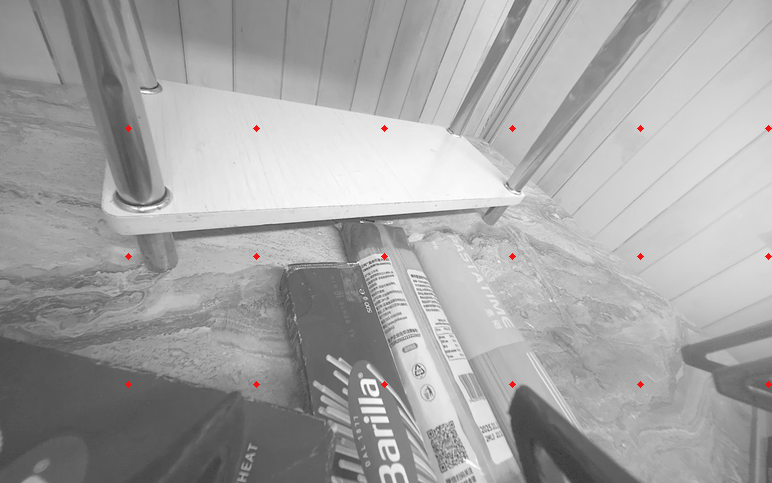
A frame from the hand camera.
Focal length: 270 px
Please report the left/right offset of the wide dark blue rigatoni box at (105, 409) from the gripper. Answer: Looks like 110 millimetres left.
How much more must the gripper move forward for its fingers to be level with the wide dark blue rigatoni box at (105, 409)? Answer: The wide dark blue rigatoni box at (105, 409): 11 millimetres.
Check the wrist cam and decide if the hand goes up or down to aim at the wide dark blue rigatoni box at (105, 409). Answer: Down in the wrist-cam view.
